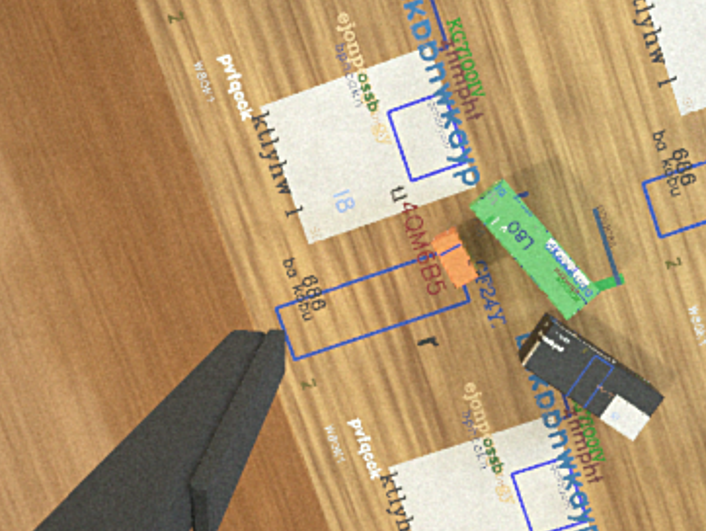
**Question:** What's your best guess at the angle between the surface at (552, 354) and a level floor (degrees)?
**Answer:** around 0°

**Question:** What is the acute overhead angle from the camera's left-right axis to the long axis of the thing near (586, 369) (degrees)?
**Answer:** around 34°

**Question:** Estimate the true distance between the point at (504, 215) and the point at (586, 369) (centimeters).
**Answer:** around 9.3 centimetres

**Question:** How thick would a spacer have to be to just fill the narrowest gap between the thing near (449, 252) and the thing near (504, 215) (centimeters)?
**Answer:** around 1.1 centimetres

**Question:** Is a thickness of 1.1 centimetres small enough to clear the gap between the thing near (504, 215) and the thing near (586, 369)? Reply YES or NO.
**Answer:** NO

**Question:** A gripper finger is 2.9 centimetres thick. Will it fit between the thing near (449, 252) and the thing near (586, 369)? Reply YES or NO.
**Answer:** YES

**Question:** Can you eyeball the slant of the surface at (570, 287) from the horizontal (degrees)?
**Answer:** around 0°

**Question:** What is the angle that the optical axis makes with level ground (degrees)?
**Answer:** around 81°

